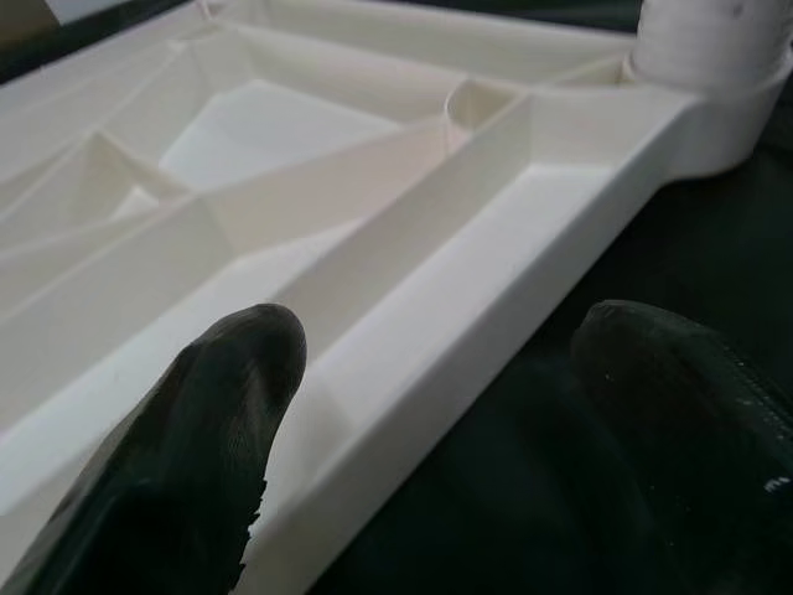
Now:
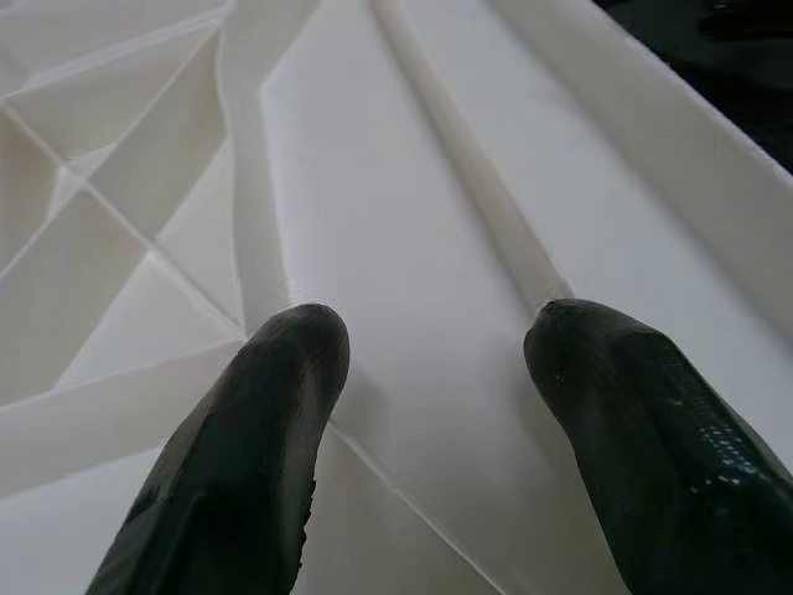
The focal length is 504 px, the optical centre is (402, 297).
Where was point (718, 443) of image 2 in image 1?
on the gripper
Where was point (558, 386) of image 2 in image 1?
on the gripper
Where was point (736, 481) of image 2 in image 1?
on the gripper
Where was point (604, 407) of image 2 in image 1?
on the gripper
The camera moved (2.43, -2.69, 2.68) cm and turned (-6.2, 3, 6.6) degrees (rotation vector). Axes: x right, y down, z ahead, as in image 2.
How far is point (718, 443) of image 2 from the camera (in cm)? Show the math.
Same point in image 1: it moves with the camera, so can't triangulate
Estimated depth ≈ 5.8 cm
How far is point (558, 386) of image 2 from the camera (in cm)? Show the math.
Same point in image 1: it moves with the camera, so can't triangulate
Estimated depth ≈ 9.0 cm
